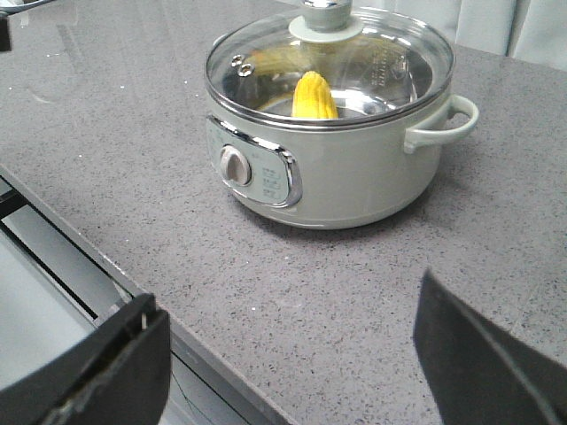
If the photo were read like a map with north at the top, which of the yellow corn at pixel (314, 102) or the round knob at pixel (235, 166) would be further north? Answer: the yellow corn
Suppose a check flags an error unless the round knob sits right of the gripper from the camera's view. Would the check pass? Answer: no
